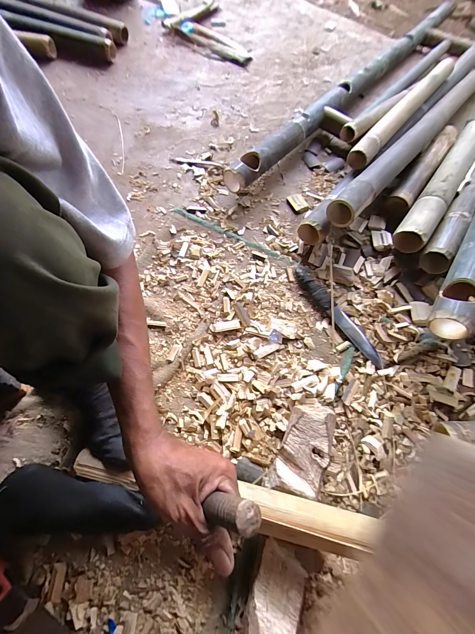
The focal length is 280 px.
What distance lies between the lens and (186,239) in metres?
0.657

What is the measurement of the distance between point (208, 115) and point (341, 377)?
855 millimetres

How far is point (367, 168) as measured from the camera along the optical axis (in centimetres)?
65.1

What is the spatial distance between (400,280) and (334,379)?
0.292m

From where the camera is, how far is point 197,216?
0.693m

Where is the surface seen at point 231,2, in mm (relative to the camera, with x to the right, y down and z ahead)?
(-23, -1213, 1067)

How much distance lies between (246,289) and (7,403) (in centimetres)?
49.7

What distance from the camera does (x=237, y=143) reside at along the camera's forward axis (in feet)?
2.667

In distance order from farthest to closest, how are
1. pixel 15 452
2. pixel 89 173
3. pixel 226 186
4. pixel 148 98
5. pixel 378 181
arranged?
pixel 148 98 → pixel 226 186 → pixel 378 181 → pixel 15 452 → pixel 89 173

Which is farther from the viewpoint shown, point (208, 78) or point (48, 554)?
point (208, 78)

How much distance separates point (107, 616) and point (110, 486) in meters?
0.176

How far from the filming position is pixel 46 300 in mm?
151

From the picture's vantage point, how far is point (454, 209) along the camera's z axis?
25.58 inches

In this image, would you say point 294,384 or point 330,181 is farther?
point 330,181

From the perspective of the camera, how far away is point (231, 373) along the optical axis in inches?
21.25

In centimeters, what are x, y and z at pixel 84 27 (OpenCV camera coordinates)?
(-51.9, -98.1, 93.5)

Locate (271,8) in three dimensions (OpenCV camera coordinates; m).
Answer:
(0.133, -1.226, 1.099)

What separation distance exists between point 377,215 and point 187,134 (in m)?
0.602

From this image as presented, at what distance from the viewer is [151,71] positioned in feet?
3.115

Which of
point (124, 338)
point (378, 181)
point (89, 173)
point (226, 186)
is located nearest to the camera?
point (89, 173)

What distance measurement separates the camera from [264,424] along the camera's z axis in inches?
19.78

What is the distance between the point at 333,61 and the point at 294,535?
1420 millimetres

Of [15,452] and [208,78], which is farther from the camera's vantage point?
[208,78]
